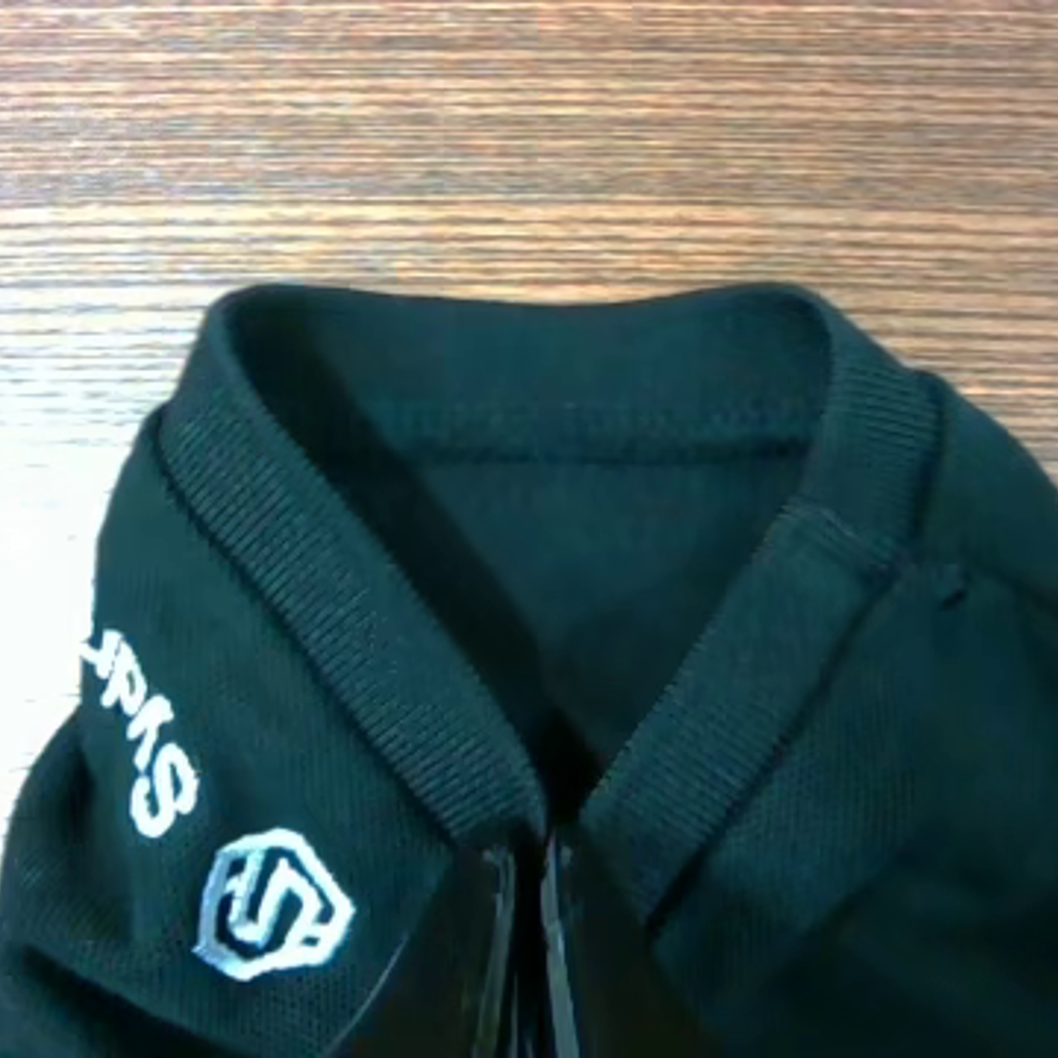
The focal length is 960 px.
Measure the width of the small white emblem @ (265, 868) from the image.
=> 1.7 cm
